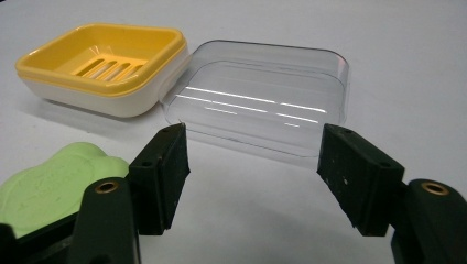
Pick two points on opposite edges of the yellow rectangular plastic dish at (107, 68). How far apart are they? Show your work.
Actual size ≈ 13.6 cm
Edge pixels: (17, 63), (178, 74)
Size in the image = √((178 − 17)² + (74 − 63)²) = 161 px
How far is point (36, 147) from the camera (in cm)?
17.7
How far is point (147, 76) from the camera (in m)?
0.17
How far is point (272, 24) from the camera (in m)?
0.29
